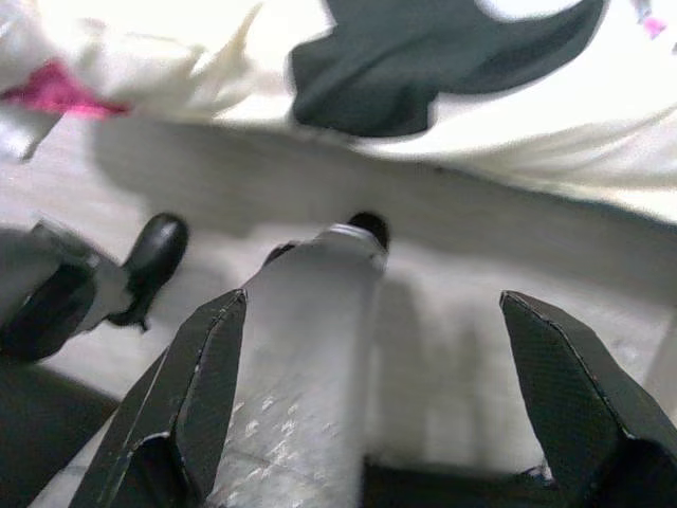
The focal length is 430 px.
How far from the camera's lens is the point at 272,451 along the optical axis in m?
0.115

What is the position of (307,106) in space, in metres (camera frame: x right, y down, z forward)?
(-0.015, -0.073, 0.221)

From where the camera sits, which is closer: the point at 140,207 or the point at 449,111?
the point at 449,111

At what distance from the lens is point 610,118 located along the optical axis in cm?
20.2

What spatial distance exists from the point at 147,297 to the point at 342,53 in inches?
21.86

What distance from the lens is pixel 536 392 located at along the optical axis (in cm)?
9.3

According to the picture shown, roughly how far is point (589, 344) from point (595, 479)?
0.076 feet

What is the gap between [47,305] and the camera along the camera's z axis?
34.0cm

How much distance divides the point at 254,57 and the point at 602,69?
16.5 cm

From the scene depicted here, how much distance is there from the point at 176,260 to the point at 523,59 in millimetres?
578

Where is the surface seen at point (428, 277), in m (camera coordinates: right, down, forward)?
(0.141, 0.043, 0.655)

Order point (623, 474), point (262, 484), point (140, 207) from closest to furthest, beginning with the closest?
point (623, 474), point (262, 484), point (140, 207)

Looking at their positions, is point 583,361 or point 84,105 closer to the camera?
point 583,361

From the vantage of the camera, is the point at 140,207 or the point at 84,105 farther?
the point at 140,207

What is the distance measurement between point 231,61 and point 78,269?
24.7 centimetres

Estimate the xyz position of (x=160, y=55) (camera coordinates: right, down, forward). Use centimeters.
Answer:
(-8.8, -9.7, 21.5)

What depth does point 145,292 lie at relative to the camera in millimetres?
643

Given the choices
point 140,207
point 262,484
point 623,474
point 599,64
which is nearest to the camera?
point 623,474

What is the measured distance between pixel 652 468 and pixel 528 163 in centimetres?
18.4

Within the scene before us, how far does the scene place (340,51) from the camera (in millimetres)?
206

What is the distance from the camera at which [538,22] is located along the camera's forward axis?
19.3cm

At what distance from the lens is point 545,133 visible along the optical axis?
0.207 metres

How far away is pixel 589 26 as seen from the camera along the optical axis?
19.2 centimetres
